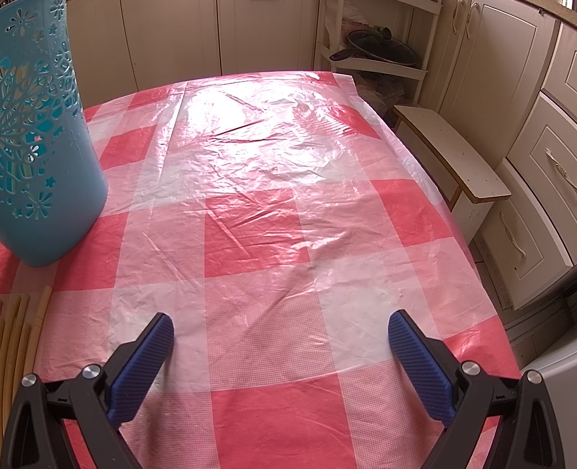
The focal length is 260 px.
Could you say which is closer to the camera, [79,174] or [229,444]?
[229,444]

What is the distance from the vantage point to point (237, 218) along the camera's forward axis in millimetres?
152

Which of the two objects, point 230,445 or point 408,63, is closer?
point 230,445

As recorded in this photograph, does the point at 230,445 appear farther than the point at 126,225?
No

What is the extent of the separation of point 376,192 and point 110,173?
20.9 centimetres

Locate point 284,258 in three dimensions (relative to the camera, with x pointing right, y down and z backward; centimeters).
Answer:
(-0.2, 1.3, -13.6)

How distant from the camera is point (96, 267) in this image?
12.7cm

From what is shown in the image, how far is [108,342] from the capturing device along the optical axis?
102 mm

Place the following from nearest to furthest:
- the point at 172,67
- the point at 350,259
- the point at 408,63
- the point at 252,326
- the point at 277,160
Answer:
the point at 252,326 → the point at 350,259 → the point at 277,160 → the point at 408,63 → the point at 172,67

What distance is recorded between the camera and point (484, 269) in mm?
606

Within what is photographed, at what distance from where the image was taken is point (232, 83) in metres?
0.265

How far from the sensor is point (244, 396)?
93 millimetres

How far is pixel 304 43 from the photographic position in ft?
2.703

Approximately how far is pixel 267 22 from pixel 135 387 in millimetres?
1078

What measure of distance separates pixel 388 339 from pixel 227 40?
1.070 meters

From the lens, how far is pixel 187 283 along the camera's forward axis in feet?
0.413

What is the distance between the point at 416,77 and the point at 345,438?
1020mm

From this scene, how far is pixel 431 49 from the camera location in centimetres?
65.4

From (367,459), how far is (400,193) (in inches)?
6.26

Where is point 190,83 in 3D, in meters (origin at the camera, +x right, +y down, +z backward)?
(-0.124, -0.195, -0.276)

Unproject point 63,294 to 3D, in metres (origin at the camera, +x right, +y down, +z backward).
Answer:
(-0.139, 0.036, -0.113)

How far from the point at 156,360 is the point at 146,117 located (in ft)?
0.810

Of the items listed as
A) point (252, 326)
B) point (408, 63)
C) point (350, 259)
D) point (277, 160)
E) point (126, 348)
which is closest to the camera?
point (126, 348)
